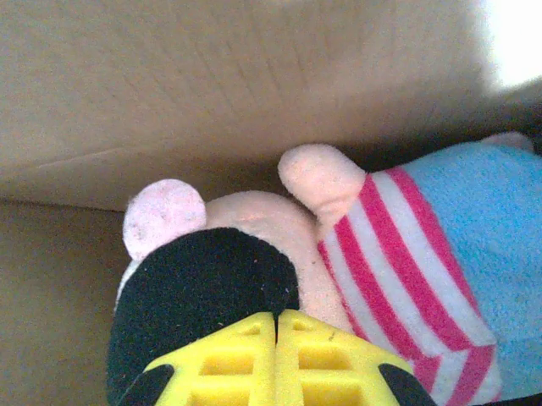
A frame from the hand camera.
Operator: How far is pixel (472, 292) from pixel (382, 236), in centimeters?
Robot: 3cm
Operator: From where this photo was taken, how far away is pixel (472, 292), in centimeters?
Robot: 9cm
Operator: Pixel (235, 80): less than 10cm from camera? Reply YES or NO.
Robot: YES
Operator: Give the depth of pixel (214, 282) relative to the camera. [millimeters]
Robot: 96mm
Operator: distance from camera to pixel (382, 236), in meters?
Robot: 0.10m
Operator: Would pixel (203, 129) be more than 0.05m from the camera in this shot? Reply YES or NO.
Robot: YES
